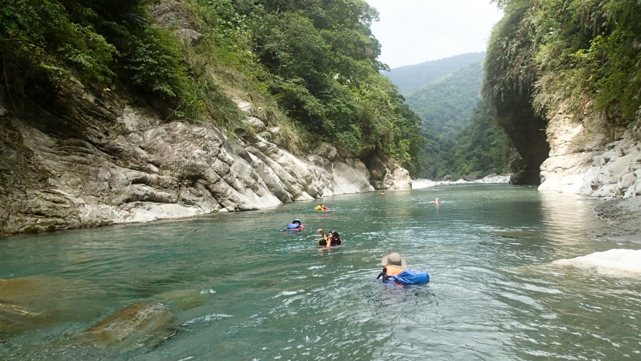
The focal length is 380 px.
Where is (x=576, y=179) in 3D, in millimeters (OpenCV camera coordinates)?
(15224, -56, 22734)

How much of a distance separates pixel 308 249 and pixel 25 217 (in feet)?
23.9

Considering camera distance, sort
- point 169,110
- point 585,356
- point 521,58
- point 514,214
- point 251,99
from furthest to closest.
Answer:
point 521,58 > point 251,99 > point 169,110 > point 514,214 > point 585,356

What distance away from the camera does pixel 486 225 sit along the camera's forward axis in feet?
35.8

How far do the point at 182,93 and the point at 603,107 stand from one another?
19.0 meters

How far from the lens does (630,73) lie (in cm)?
1409

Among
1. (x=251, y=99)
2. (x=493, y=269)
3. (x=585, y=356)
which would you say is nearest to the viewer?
(x=585, y=356)

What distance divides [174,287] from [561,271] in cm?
558

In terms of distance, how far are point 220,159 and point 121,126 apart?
3690 mm

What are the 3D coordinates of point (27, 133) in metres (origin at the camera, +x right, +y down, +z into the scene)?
(-8.00, -1.27, 10.41)

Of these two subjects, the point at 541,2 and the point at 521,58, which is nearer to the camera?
the point at 541,2

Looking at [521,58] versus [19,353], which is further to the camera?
[521,58]

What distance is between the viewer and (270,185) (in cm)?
1908

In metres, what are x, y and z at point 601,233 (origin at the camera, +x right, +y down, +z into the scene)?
(6.13, 1.15, 8.32)

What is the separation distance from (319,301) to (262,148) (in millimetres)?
17065

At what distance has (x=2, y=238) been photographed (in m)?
8.87

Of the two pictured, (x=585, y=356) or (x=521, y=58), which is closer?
(x=585, y=356)

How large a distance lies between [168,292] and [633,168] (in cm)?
1763

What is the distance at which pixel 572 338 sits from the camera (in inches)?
135

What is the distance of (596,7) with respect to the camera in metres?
18.2

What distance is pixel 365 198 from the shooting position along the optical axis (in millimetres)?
23375

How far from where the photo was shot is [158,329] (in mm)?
3801

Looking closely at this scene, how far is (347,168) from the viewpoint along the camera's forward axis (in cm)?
3288
